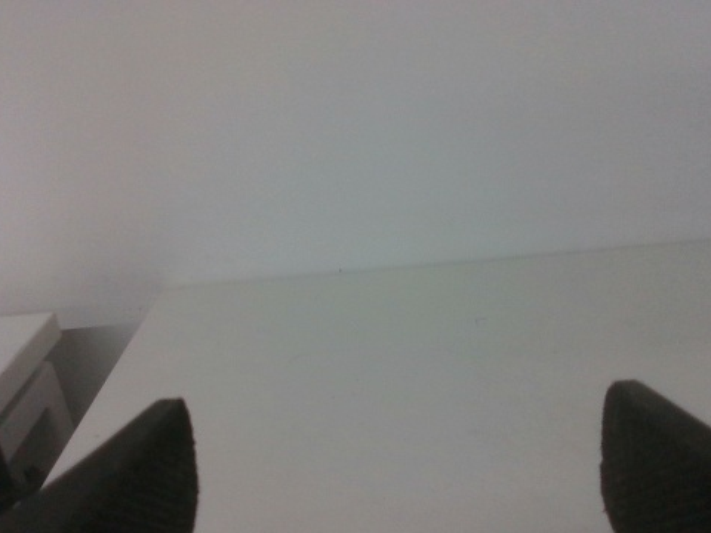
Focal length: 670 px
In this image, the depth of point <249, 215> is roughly 65 cm.
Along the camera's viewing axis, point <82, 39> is 59 cm out.
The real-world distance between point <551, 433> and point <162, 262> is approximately 42 cm.
